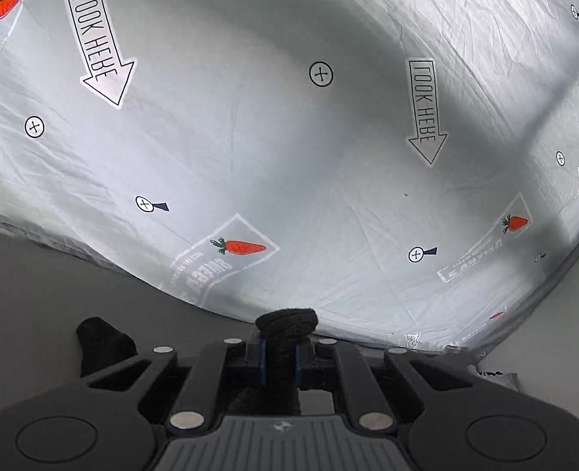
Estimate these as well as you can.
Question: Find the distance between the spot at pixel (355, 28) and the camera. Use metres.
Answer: 0.310 m

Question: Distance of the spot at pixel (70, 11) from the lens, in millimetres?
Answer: 229 mm

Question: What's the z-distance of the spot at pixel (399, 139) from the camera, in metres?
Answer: 0.398 m

